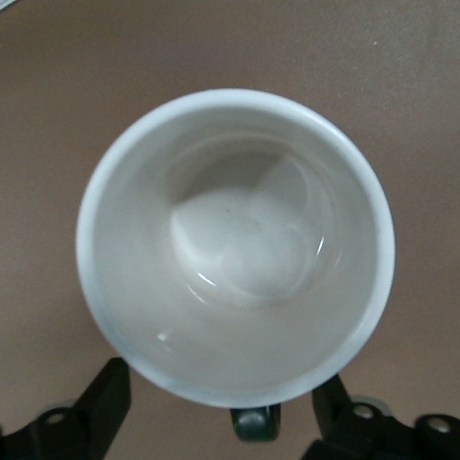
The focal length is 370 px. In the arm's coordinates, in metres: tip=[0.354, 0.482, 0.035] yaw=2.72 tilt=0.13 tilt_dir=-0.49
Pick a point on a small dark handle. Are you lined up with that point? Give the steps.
Small dark handle: at (255, 422)
Where the gripper would land: (233, 335)
Error right in the picture ≈ 0.016 m
Error up in the picture ≈ -0.015 m
Picture right, in the arm's axes = (cos(yaw), sin(yaw)) = (cos(2.72), sin(2.72)) = (-0.912, 0.409)
Picture up, in the arm's axes = (-sin(yaw), cos(yaw)) = (-0.409, -0.912)
Move = error right × picture right + error up × picture up = 0.016 × (-0.912, 0.409) + (-0.015) × (-0.409, -0.912) = (-0.008, 0.020) m
Goal = tip + move = (0.354, 0.482) + (-0.008, 0.020) = (0.346, 0.502) m
Distance to move = √((-0.008)² + 0.020²) = 0.022 m
Lined up (within 0.02 m)? 0.022 ≥ 0.02, so no
